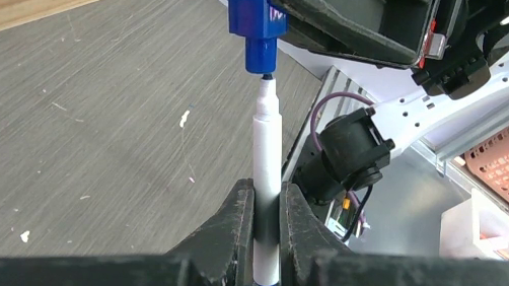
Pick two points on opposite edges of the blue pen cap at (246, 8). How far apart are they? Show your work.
Physical size ~ 1.3 cm
Edges: (228, 8), (276, 8)
Apparent size = 276 - 228 = 48 px
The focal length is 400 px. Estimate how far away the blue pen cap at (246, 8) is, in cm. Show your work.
Depth = focal length * physical size / apparent size = 400 * 1.3 / 48 = 10.8 cm
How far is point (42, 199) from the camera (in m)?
0.384
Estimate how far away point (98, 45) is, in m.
0.521
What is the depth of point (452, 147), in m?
0.813
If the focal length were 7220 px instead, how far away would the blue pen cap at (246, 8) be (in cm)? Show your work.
Depth = focal length * physical size / apparent size = 7220 * 1.3 / 48 = 195.5 cm
